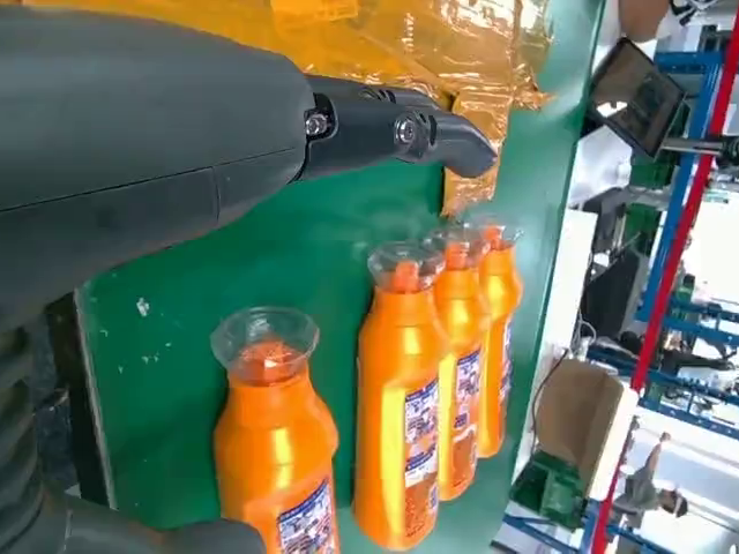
distance to point 218,502 minus distance to point 59,395 (mm) ... 73
point 249,398 depth (mm) ... 282
point 427,239 depth (mm) ... 465
camera range gap point 413,269 over point 314,62 (mm) ... 80
point 427,239 to point 314,62 straight line (mm) ... 207
measured depth of point 260,481 (mm) ... 284
